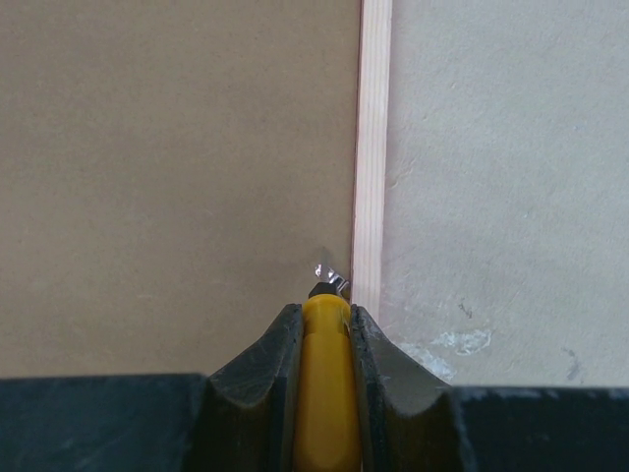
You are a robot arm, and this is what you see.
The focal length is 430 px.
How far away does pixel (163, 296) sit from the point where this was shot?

8 inches

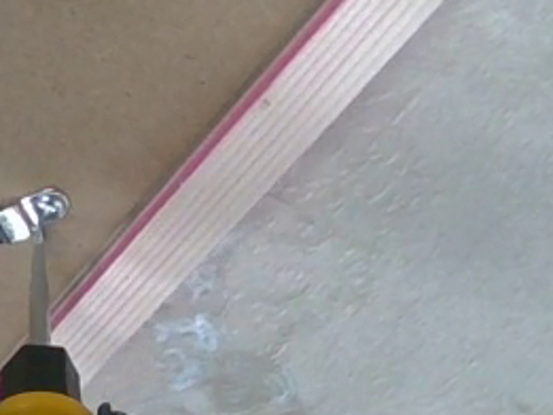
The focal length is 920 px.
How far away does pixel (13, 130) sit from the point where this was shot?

7 inches

